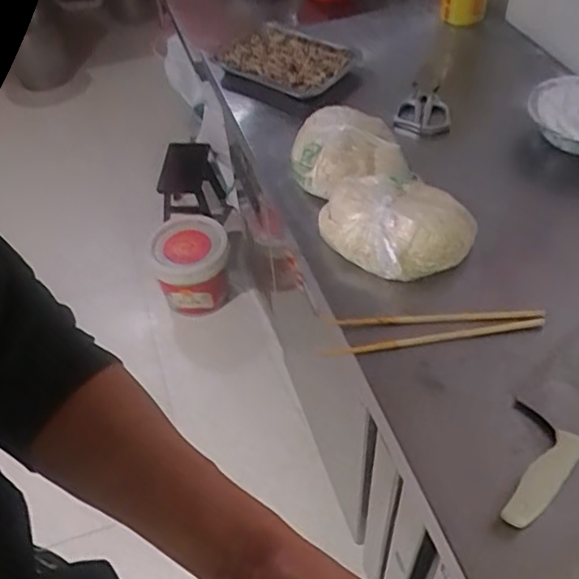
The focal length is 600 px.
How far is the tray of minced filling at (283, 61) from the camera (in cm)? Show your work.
Opposite edges: (232, 42), (341, 78)
Physical span ≈ 20.0 cm
Span in pixels = sqrt((341 - 232)^2 + (78 - 42)^2) = 115 px
Depth = focal length * physical span / span in pixels = 600 * 20.0 / 115 = 104.3 cm
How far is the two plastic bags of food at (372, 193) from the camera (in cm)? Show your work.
Opposite edges: (306, 118), (450, 268)
Physical span ≈ 28.4 cm
Span in pixels = sqrt((450 - 306)^2 + (268 - 118)^2) = 208 px
Depth = focal length * physical span / span in pixels = 600 * 28.4 / 208 = 81.9 cm
